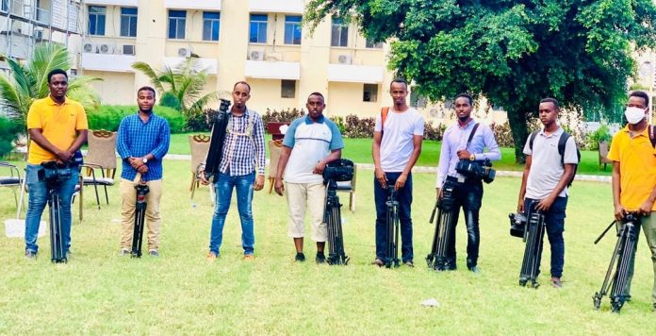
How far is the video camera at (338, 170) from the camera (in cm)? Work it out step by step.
Endpoints: (323, 172), (354, 172)
Physical size: about 30.6 cm
Size in the image = 354 - 323 = 31 px
Focal length: about 820 px
Distance = focal length * physical size / size in the image = 820 * 30.6 / 31 = 809.4 cm
